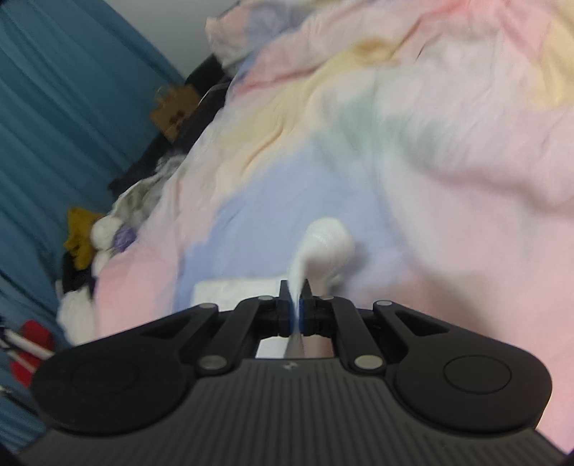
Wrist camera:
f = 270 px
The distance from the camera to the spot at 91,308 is 0.818 m.
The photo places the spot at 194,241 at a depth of 0.393 m.
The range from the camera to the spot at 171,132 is 1.387 m.
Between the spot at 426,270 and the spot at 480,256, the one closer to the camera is the spot at 480,256.
